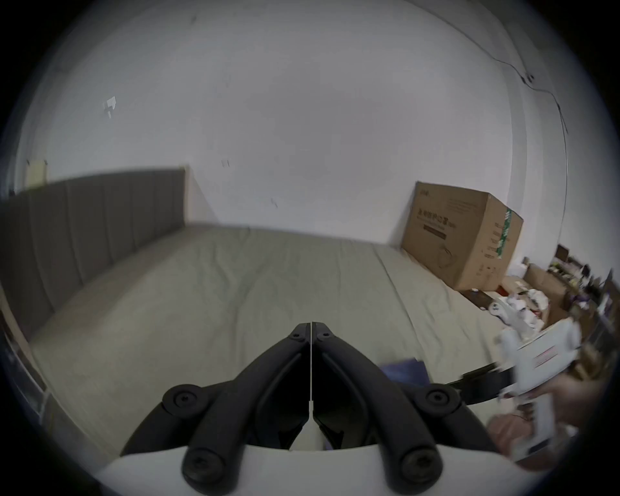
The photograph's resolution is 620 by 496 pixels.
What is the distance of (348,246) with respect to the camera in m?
1.048

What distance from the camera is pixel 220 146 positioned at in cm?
92.2

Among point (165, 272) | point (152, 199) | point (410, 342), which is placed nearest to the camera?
point (410, 342)

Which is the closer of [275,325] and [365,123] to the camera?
[275,325]

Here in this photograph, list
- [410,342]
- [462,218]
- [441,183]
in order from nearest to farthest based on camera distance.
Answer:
[410,342]
[462,218]
[441,183]

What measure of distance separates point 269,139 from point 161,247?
0.821 meters

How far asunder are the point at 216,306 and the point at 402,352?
1.537 feet

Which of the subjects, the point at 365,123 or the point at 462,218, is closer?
the point at 462,218

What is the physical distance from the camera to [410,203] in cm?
116.1

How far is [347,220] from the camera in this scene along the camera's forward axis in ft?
3.844

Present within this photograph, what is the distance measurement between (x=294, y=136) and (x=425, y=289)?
3.458 ft

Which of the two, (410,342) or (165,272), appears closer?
(410,342)

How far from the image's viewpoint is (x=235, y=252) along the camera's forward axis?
2.392 ft

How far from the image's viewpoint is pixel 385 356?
0.342 meters

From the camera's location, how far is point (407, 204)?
116.3cm

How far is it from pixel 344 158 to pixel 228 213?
0.801 m

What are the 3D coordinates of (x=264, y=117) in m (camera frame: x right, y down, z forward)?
(-0.270, -0.782, 0.887)

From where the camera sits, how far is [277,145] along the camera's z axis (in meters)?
0.962

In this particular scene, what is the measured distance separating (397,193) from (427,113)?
0.690m

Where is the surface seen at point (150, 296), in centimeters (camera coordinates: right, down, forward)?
(-43.6, 13.1, 36.6)

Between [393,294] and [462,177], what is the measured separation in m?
1.309

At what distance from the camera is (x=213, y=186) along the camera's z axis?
1.006m

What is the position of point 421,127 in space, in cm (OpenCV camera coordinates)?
(78.4, -85.6, 95.2)
